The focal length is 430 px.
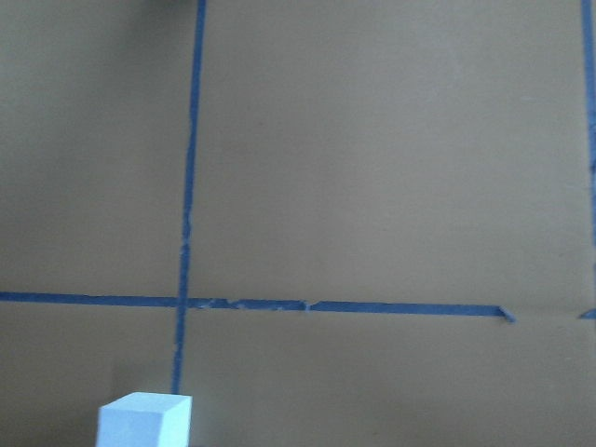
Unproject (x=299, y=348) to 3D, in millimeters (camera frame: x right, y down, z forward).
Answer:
(0, 122, 413)

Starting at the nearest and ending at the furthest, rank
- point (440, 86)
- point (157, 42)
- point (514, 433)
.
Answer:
point (514, 433) < point (440, 86) < point (157, 42)

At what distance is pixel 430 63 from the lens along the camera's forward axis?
1.432 feet

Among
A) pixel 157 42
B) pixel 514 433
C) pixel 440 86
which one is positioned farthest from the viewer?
pixel 157 42

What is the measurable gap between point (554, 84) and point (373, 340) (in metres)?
0.304

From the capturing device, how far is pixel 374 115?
0.436 m

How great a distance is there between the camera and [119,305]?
1.448ft

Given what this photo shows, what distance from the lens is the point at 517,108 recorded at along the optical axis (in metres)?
0.420

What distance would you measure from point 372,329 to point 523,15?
348 millimetres

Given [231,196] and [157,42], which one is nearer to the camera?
[231,196]

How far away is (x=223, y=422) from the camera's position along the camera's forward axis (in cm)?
41.2

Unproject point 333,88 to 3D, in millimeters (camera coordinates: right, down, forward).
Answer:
(36, -138, 445)

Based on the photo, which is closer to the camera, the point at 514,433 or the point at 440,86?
the point at 514,433

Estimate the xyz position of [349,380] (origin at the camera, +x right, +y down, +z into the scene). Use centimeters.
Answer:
(4.7, 14.8, 40.3)

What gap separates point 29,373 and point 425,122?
1.570 ft

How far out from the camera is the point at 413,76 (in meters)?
0.437

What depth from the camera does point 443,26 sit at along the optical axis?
0.440 metres

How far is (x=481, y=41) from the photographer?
1.422 ft

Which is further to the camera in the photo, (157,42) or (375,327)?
(157,42)

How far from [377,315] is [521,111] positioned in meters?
0.243

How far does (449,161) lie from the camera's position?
421 millimetres

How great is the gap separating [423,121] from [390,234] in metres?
0.118

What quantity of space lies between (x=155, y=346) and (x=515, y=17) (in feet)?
1.611
